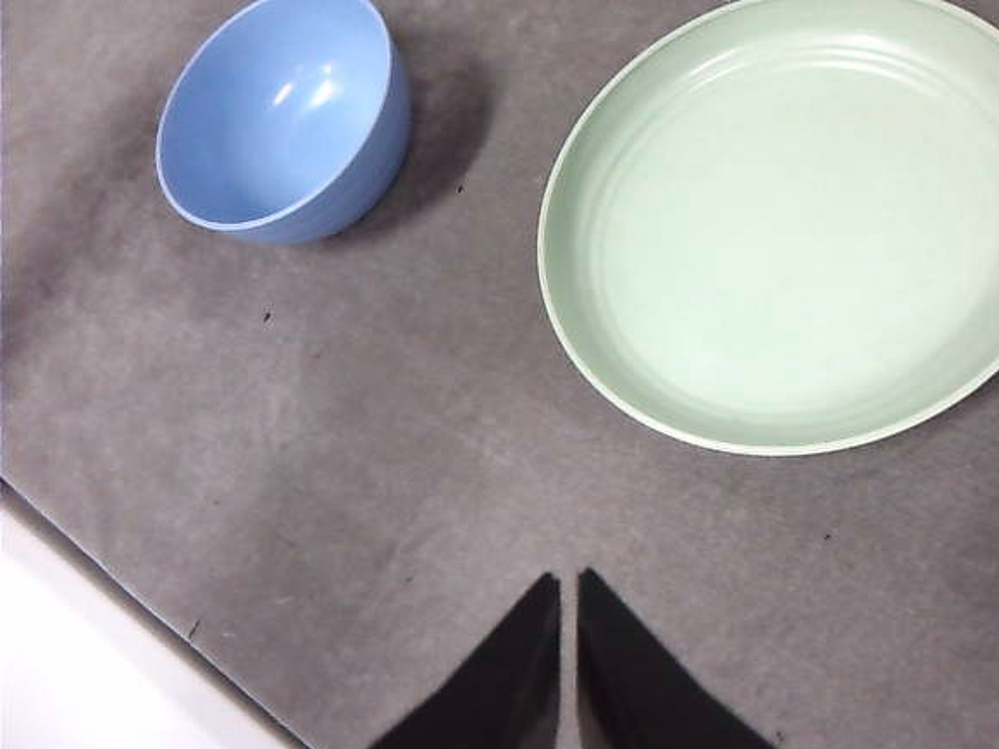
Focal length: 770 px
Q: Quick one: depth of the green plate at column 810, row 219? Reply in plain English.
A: In this image, the depth of the green plate at column 810, row 219 is roughly 320 mm.
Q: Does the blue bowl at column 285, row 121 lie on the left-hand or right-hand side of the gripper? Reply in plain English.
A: Aligning the TCP with the blue bowl at column 285, row 121 requires a shift to the left.
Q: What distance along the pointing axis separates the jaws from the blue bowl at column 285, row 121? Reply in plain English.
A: For the fingertips to be even with the blue bowl at column 285, row 121, the arm must advance 355 mm.
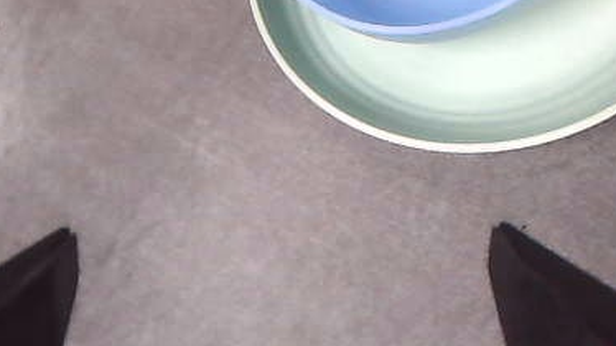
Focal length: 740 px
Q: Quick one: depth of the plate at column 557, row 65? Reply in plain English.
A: In this image, the depth of the plate at column 557, row 65 is roughly 301 mm.
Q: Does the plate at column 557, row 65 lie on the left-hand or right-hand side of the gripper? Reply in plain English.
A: Aligning the TCP with the plate at column 557, row 65 requires a shift to the right.
